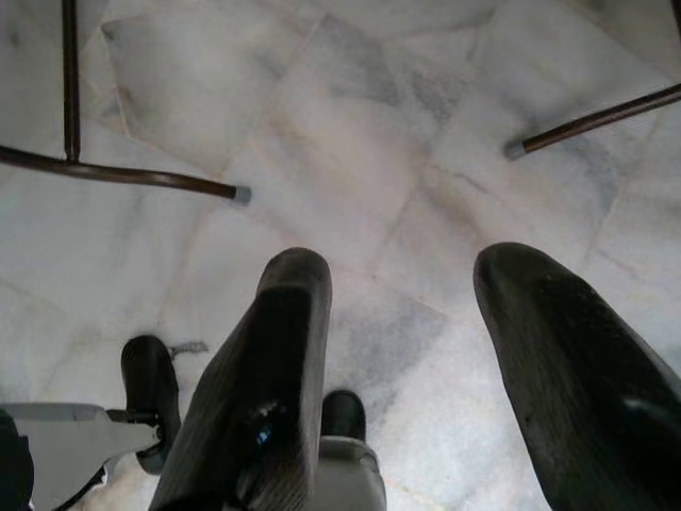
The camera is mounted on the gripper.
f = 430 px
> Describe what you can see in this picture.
The camera looks down past two dark gripper fingers at a pale, marble-like floor with grey and pinkish patches. Thin brown tubes with grey tips come in from the upper left and upper right. At the lower left and bottom centre there are grey parts with black rounded pieces, possibly wheels.
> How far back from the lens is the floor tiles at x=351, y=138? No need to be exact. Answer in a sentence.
The depth of the floor tiles at x=351, y=138 is 68 centimeters.
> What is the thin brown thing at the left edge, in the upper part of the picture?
It is a thin brown tubular frame with a grey tip, which looks like part of a furniture leg or base.
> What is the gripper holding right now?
Nothing, it is empty.
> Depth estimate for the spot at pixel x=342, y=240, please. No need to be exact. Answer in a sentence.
From the viewpoint of this photo, the spot at pixel x=342, y=240 is 66 centimeters away.
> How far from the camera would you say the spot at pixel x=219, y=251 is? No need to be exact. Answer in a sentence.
Along the camera's viewing axis, the spot at pixel x=219, y=251 is 66 centimeters out.
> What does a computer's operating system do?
It manages the computer's hardware and lets other programs run on it.
